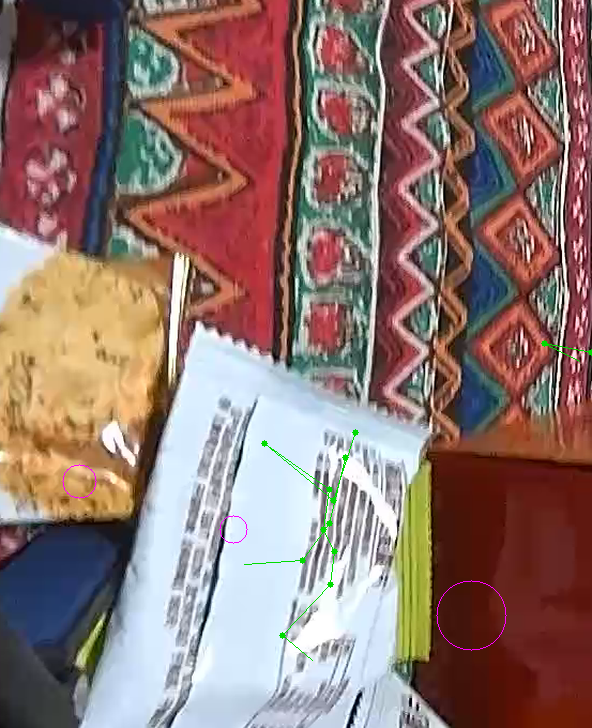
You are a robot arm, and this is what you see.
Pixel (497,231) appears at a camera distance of 24.7 cm.
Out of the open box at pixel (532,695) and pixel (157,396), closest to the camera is pixel (157,396).
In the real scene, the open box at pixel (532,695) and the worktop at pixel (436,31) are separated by 19.2 cm, point to point.
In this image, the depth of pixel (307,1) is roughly 18.7 cm.
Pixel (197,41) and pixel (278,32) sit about 2.5 cm from each other.
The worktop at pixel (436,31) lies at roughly 22.1 cm from the camera.
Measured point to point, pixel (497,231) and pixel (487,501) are 9.0 cm apart.
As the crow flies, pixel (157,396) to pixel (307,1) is 10.9 cm.
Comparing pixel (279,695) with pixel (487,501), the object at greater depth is pixel (487,501).
